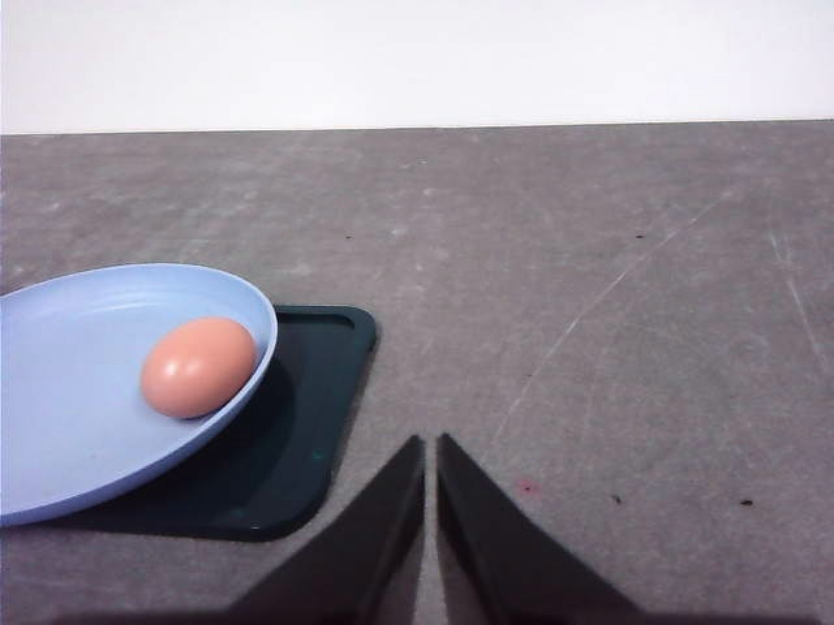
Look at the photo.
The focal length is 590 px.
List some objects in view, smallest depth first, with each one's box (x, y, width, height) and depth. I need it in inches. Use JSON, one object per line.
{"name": "black tray", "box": [52, 306, 323, 236], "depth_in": 10.6}
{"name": "orange egg", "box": [141, 316, 116, 102], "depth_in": 10.9}
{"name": "light blue plate", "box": [0, 264, 278, 262], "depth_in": 11.5}

